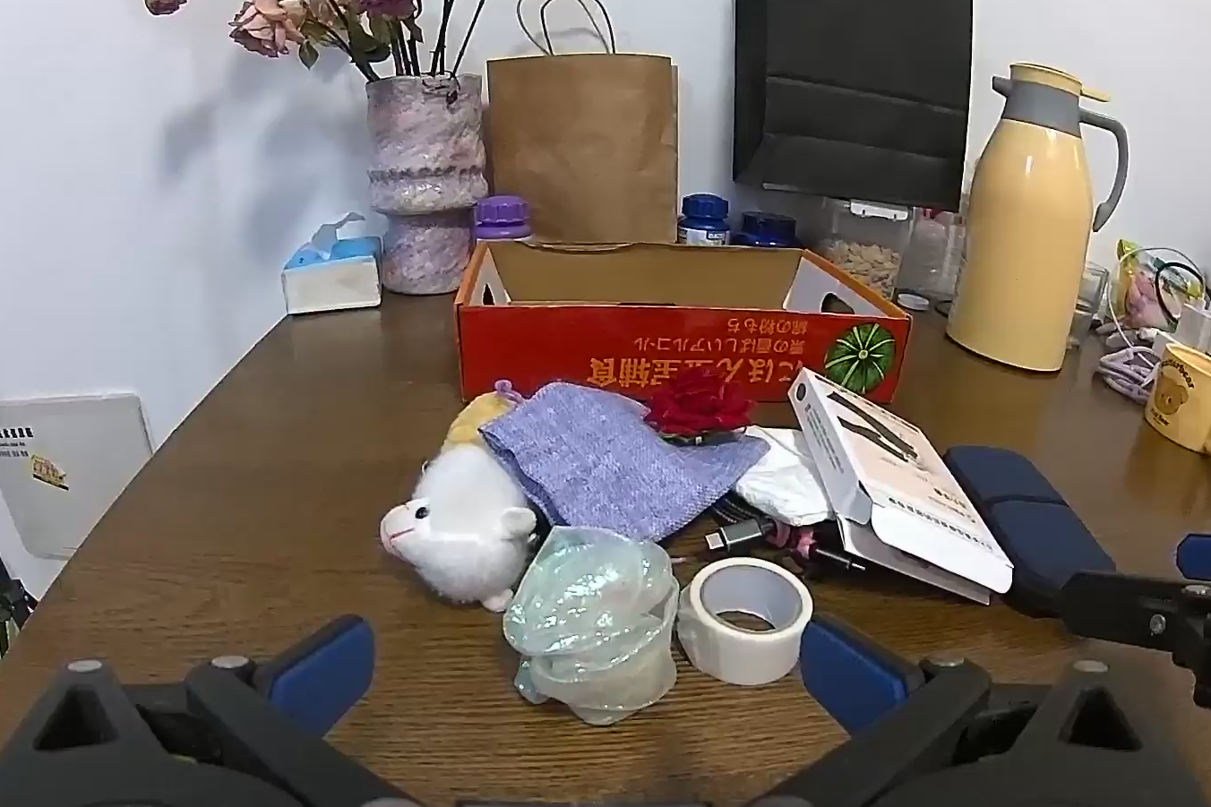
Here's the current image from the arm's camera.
Q1. Asked which side of the white plush toy the red flower @ (x=697, y=406) is on, which answer would be a lie, left or right?
A1. left

Q2. Should I tell a person facing the camera to turn to their right from the red flower @ (x=697, y=406) to find the white plush toy?
A2. yes

